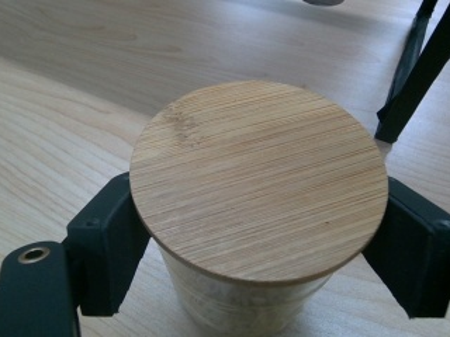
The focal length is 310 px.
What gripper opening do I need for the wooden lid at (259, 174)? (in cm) 6.2
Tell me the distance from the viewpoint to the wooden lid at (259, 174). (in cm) 7.5
